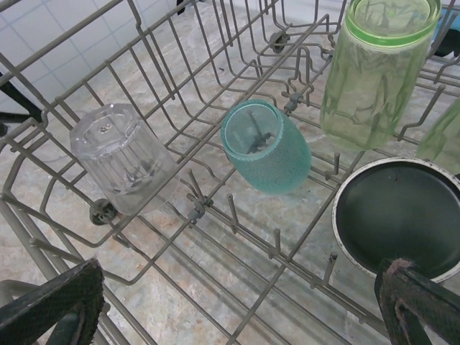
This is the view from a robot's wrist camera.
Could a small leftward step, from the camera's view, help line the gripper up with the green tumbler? no
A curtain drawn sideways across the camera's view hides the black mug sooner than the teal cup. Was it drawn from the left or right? right
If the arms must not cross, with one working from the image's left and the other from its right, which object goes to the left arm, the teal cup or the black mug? the teal cup
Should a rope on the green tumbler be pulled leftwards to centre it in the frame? yes
